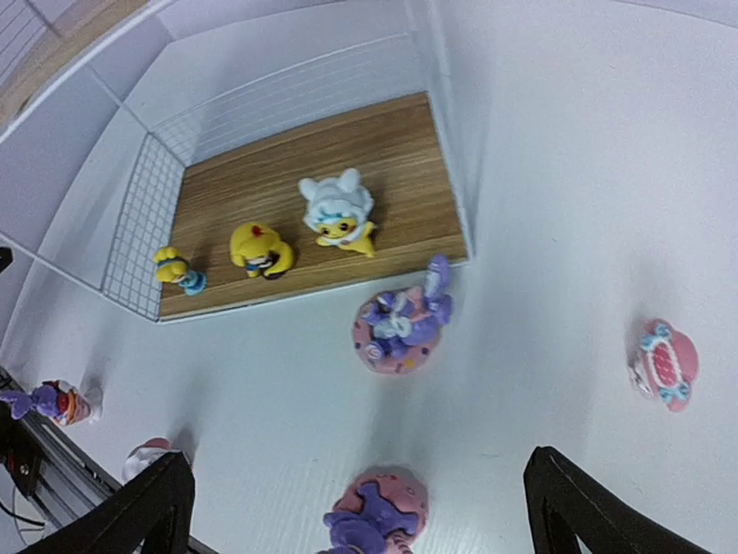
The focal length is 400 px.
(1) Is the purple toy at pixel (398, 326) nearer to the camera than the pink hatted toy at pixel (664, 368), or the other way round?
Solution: pink hatted toy
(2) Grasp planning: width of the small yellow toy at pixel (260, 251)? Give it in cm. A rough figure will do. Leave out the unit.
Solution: 4
